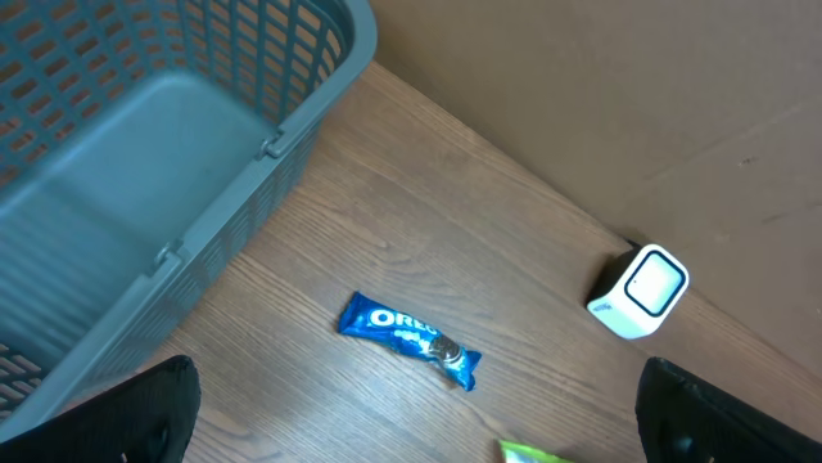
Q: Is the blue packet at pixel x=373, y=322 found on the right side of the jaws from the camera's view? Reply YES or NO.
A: NO
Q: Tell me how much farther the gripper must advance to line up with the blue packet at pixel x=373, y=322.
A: I'd say 344mm.
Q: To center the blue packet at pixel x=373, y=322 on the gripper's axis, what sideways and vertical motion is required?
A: Move the gripper 50mm to the left and 252mm down.
